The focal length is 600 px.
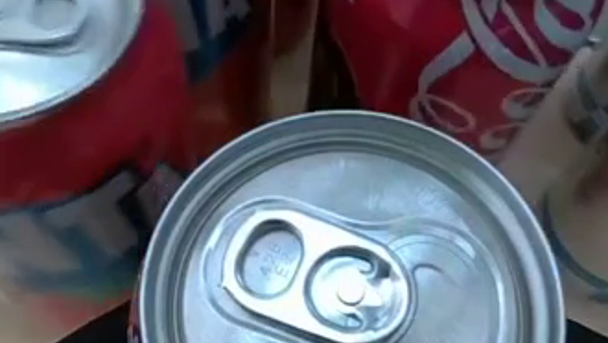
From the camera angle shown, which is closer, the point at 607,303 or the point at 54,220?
the point at 54,220

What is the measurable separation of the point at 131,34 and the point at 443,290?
69mm

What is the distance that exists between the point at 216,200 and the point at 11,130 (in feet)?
0.14

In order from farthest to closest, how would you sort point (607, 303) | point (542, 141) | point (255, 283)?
point (542, 141) > point (607, 303) > point (255, 283)

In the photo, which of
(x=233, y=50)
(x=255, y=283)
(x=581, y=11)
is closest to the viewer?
(x=255, y=283)

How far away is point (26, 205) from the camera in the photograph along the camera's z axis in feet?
0.34

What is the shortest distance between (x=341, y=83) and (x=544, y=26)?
0.05 m

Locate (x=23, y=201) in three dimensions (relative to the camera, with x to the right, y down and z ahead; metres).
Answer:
(-0.049, 0.005, 0.103)

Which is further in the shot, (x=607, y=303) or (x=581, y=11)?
(x=607, y=303)

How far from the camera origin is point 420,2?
0.12 m

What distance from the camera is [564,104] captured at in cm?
25.6

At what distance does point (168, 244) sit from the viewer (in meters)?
0.08

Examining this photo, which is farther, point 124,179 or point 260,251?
point 124,179

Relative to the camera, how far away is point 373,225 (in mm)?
77

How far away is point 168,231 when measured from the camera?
0.252 feet

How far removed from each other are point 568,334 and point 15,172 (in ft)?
0.30

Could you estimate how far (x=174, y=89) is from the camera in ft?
0.39

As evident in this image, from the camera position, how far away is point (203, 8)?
5.92 inches

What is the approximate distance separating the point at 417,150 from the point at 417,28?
2.08 inches

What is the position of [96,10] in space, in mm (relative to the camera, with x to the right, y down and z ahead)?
(-37, -29, 109)

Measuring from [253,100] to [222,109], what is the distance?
0.67 inches

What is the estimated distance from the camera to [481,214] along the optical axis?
7.8 cm

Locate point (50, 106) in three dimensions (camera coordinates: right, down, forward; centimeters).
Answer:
(-4.2, -1.1, 9.8)
